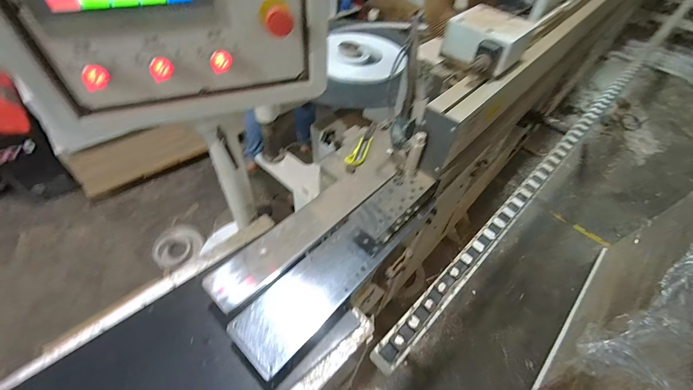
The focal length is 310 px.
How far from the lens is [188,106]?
20.55 inches

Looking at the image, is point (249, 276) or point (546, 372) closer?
point (249, 276)

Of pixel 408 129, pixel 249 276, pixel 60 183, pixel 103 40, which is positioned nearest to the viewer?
pixel 103 40

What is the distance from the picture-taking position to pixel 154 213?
1.725 meters

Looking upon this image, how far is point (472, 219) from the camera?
1678 mm

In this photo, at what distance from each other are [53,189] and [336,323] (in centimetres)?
199.9

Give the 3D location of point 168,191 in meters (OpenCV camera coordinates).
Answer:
(-1.033, -0.022, 1.782)

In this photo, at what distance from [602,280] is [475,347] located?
792mm

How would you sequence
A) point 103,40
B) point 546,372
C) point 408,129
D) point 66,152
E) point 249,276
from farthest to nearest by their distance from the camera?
point 66,152
point 546,372
point 408,129
point 249,276
point 103,40

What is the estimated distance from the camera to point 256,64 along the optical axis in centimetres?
48.9

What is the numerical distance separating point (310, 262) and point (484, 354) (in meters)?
1.154

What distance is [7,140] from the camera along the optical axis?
1.514 metres

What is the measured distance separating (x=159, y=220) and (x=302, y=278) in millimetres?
1442

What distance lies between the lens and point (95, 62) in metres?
0.399

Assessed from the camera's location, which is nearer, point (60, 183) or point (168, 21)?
point (168, 21)

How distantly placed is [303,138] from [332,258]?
144.6 centimetres

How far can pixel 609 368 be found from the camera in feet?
2.660

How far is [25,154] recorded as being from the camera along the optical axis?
157.8 centimetres

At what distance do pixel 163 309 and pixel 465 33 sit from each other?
0.894 meters

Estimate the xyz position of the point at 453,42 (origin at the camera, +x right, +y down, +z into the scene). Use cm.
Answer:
(25.5, -36.2, 73.0)

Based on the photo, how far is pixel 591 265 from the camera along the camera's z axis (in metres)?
1.580

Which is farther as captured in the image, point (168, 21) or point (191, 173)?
point (191, 173)

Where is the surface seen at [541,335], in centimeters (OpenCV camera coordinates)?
(88.7, 63.9, 139.3)
